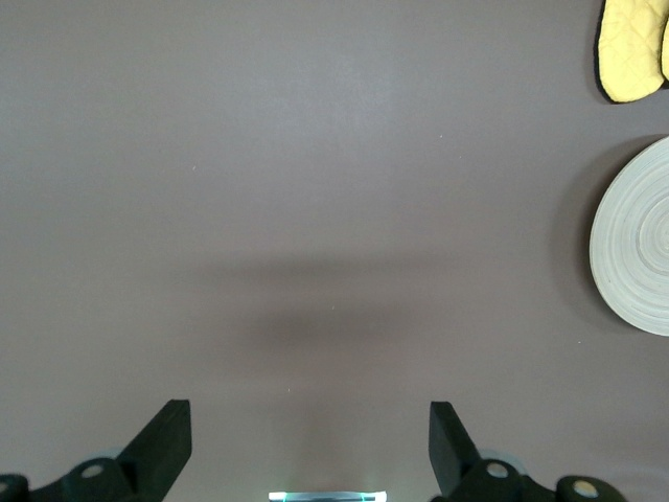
measured depth of the mitt near (632, 46): 0.52 meters.
depth at the point at (81, 251): 0.58 meters.
point-to-point distance the point at (310, 370)–the mitt near (632, 46): 0.63 meters.
the point at (310, 370) camera range: 0.63 meters.
estimated depth of the point at (46, 82): 0.53 meters.
lens-to-point at (90, 27) distance: 0.52 meters.
